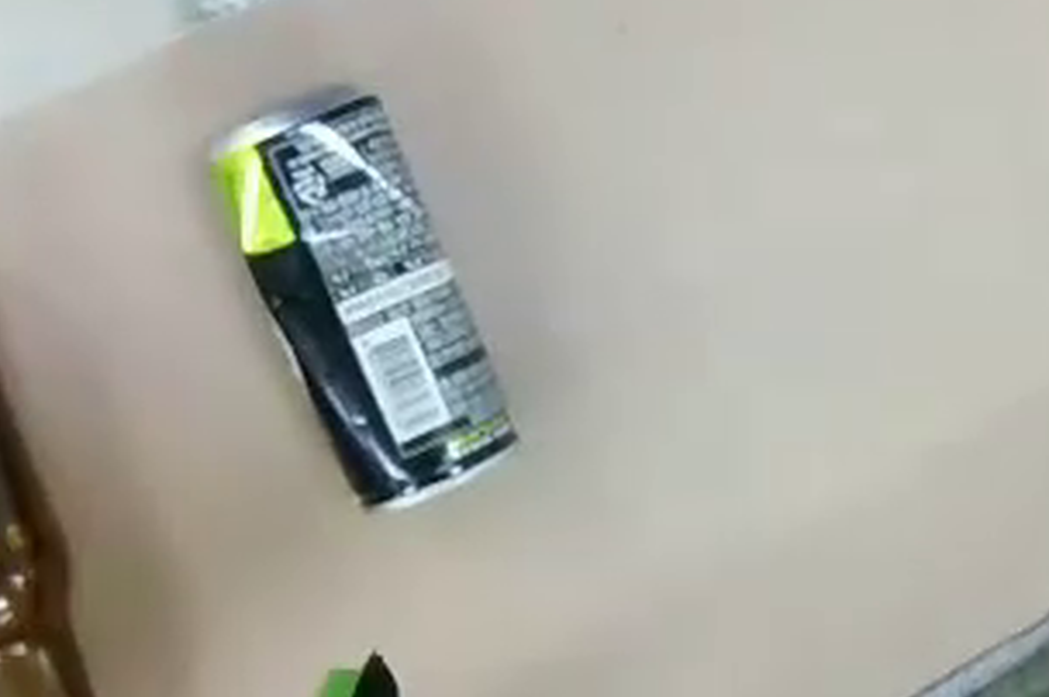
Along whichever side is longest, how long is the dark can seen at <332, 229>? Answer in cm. Roughly 11.6 cm.
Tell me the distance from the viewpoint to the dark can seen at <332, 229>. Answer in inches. Roughly 13.0 in.
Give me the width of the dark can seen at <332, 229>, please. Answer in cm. Roughly 5.1 cm.
